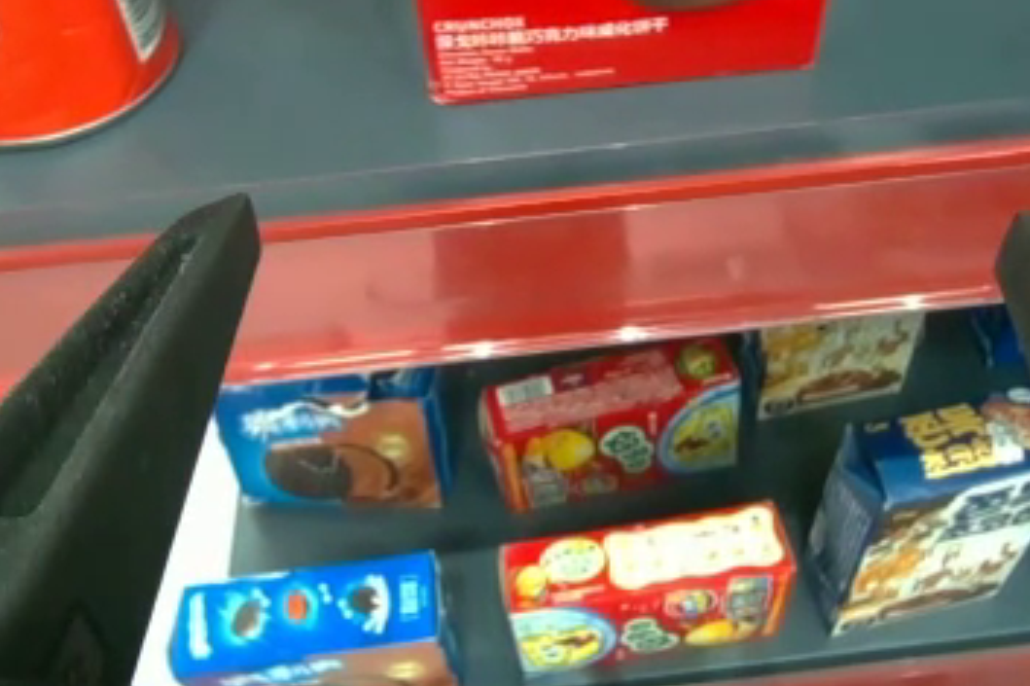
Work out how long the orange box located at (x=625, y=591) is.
It measures roughly 140 millimetres.
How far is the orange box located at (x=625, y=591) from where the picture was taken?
The camera is 460 millimetres from the orange box located at (x=625, y=591).
